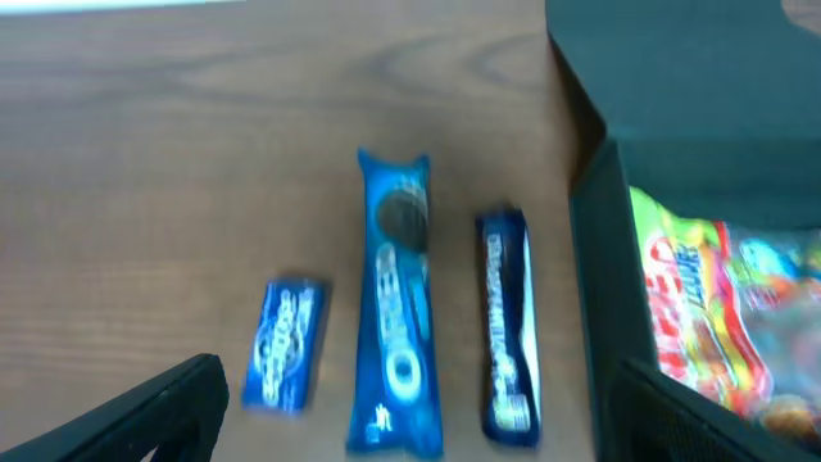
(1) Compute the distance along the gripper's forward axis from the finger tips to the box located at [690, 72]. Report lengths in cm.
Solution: 23.6
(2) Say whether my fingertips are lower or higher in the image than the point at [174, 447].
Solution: higher
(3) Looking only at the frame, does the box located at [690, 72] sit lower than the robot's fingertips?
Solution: no
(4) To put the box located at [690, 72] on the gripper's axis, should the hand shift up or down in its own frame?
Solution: up
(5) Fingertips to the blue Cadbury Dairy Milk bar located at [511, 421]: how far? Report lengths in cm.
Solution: 16.2
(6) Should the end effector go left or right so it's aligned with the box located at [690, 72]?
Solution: right
